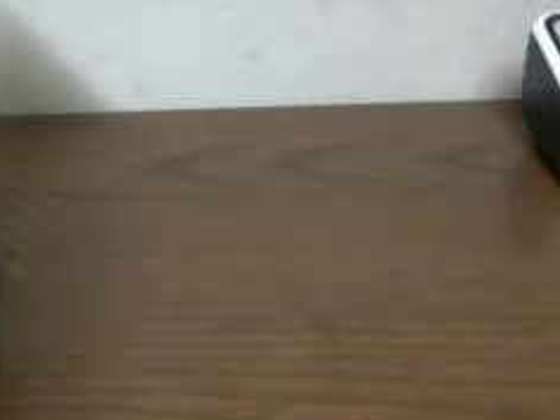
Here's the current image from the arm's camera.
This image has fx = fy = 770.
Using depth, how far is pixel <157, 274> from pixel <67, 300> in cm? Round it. 5 cm
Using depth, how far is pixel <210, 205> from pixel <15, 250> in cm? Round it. 12 cm
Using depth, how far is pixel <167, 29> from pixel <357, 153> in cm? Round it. 17 cm
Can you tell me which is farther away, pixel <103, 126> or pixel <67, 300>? pixel <103, 126>
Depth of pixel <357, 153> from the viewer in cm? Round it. 54 cm
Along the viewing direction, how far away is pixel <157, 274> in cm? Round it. 42 cm
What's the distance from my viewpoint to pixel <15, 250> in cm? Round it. 44 cm
